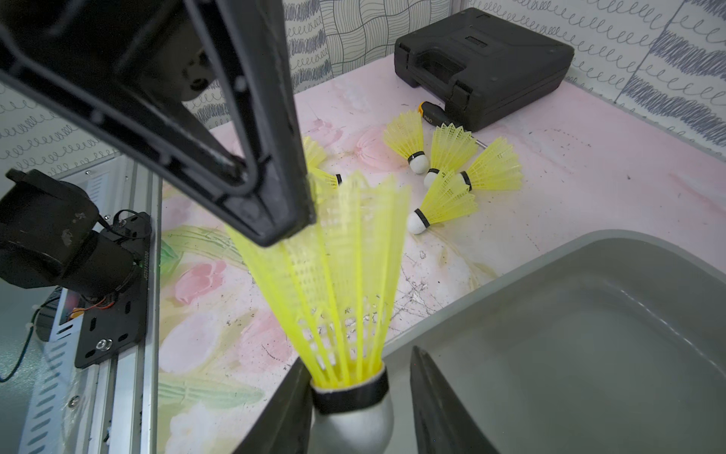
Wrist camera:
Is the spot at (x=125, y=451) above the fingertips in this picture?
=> No.
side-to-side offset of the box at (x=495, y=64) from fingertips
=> About 200 mm right, I think.
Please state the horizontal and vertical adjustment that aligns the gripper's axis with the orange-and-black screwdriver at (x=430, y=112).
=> Go 110 mm right and 52 mm up.
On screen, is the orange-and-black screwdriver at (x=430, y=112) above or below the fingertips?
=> In the image, the orange-and-black screwdriver at (x=430, y=112) is above the fingertips.
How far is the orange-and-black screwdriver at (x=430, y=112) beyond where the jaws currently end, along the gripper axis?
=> 380 mm or so.
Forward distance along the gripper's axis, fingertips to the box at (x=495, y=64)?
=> Still 376 mm.
